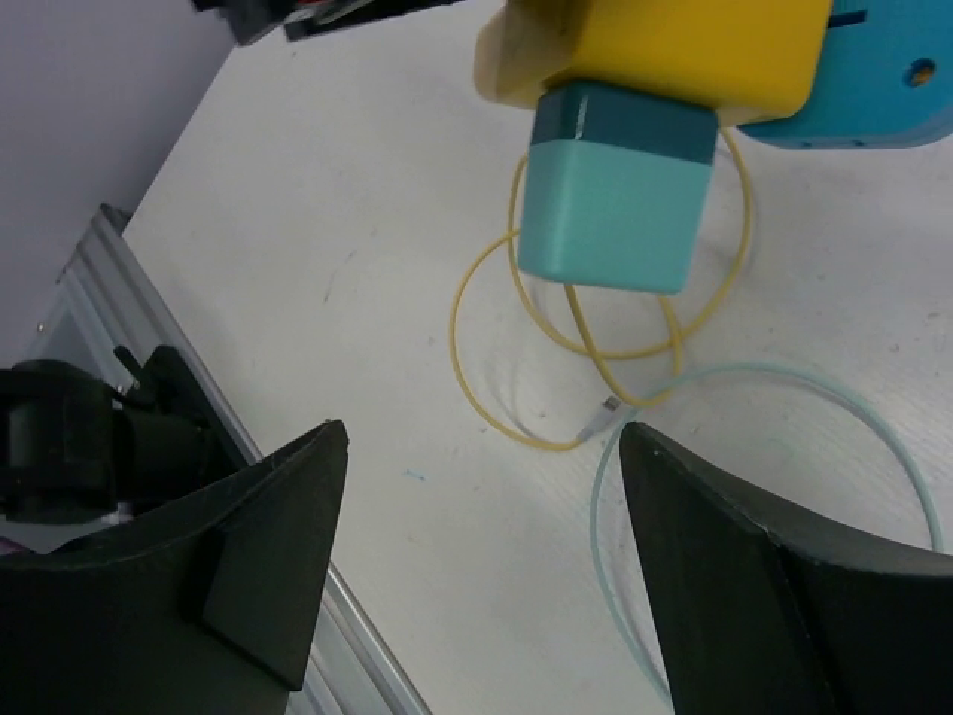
Moving sideways, through which edge could the teal charger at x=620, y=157 leave the frame after the shorter trip: left or right? Answer in JSON.
Answer: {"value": "right"}
Tapping the yellow cube-shaped plastic adapter on its right edge sends it which way, toward the centre or away from the centre of the image? Answer in JSON.
Answer: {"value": "toward the centre"}
Suppose the yellow cube-shaped plastic adapter were carried across to the other side of the gripper. Would the gripper then be to the left of it, as the camera sees it? Answer in JSON.
Answer: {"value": "no"}
